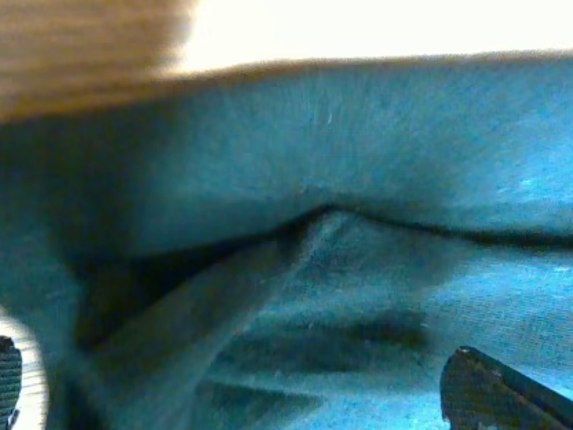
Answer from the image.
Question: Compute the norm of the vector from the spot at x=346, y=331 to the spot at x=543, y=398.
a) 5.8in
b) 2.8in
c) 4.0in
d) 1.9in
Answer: b

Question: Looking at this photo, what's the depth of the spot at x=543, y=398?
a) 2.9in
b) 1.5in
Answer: a

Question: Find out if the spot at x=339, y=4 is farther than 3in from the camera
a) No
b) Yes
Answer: b

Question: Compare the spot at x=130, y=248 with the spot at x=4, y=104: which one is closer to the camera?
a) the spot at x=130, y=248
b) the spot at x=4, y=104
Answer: b

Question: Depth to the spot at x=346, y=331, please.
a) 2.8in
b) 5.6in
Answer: b

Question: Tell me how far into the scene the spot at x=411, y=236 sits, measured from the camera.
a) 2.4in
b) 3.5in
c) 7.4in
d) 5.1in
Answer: d

